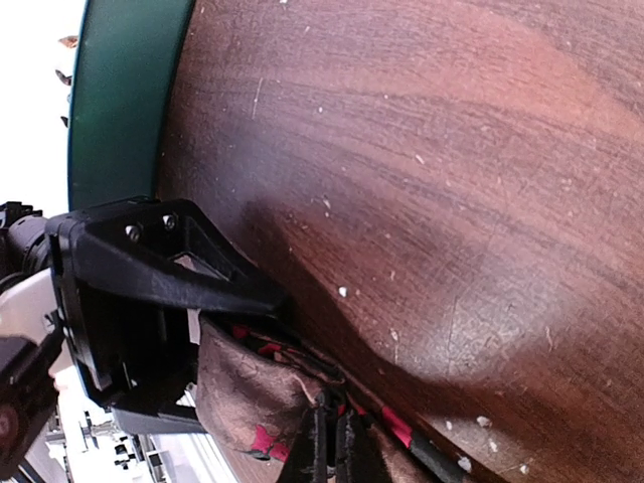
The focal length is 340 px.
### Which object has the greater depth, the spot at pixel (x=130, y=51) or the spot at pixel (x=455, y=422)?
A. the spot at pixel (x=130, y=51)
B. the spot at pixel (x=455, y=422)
A.

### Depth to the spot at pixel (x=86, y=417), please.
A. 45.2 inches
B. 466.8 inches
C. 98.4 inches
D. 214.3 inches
C.

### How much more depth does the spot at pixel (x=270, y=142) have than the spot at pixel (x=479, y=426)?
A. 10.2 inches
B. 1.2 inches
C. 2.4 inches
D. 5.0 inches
C.

